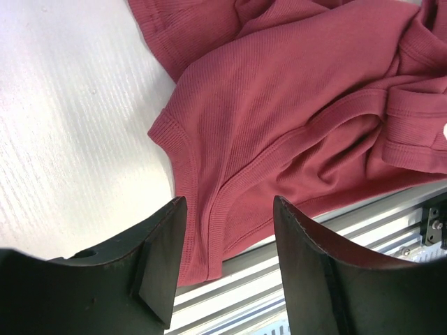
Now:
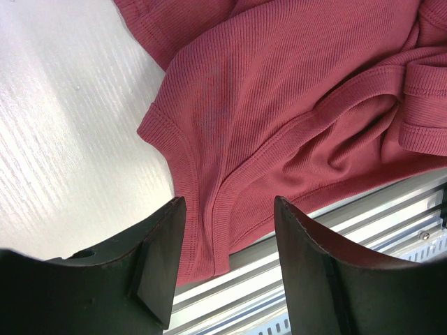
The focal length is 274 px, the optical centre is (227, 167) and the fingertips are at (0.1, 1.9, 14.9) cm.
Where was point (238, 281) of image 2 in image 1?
[230, 288]
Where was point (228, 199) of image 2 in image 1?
[224, 205]
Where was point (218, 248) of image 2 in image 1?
[213, 252]
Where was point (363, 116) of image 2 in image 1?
[350, 133]
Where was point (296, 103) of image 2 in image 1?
[291, 118]
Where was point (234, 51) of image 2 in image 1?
[240, 67]
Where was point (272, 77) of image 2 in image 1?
[272, 93]
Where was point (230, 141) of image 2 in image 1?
[230, 148]
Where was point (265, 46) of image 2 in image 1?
[267, 65]
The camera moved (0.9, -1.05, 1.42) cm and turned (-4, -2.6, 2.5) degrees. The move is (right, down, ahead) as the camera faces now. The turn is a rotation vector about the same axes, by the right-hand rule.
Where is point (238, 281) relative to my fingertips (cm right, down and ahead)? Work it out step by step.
Match in image 1: (230, 288)
Lens distortion: small
With the camera's turn undone = (230, 288) rotated by (4, 2.6, -2.5) degrees = (247, 265)
Shift in y = 265 - 281 = -16 px
Pixels from centre = 265 - 167 = 98 px
Depth = (focal length * move down - pixels from centre * move ahead) / shift = (274 * (-1.05) - 98 * 1.42) / (-16) = (-287.7 - 139.16) / (-16) = -426.86 / (-16) = 26.7 cm
Right of the camera = (x - centre x) * depth / focal length = (238 - 227) * 26.7 / 274 = 1.1 cm
Down from the camera = (y - centre y) * depth / focal length = (281 - 167) * 26.7 / 274 = 11.1 cm
Offset = (right, down, depth) - fingertips = (1.1, 11.1, 26.7) - (0.1, 1.9, 14.9) = (1.0, 9.2, 11.8) cm
Would closing now pinch that exact spot? no
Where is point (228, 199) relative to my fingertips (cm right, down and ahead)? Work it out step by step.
Match in image 1: (224, 205)
Lens distortion: small, but the shift is too small to rely on once the turn is undone
Estimated depth ≈ 22.0 cm
Right of the camera = (x - centre x) * depth / focal length = (228 - 227) * 22.0 / 274 = 0.1 cm
Down from the camera = (y - centre y) * depth / focal length = (199 - 167) * 22.0 / 274 = 2.6 cm
Offset = (right, down, depth) - fingertips = (0.1, 2.6, 22.0) - (0.1, 1.9, 14.9) = (0.0, 0.7, 7.1) cm
Would closing now pinch that exact spot? no
